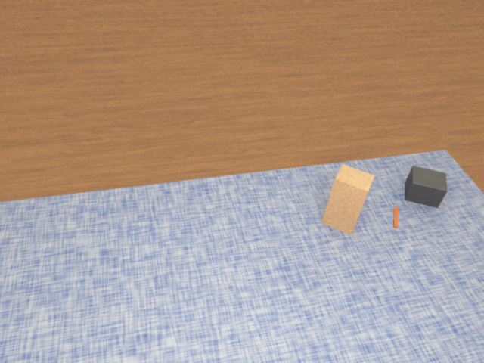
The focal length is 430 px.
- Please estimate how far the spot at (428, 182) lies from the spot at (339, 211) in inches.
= 10.0
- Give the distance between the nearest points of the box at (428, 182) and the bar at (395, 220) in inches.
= 1.5
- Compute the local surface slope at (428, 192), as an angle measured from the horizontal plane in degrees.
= 90
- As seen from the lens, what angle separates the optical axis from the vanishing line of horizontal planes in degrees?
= 44
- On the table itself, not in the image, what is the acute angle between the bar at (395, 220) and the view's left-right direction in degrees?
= 74
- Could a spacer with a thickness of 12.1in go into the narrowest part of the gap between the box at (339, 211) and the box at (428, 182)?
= nope
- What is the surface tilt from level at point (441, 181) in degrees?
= 0
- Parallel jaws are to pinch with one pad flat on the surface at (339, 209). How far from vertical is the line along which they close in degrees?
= 90
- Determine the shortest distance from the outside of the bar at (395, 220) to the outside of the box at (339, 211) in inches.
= 3.3
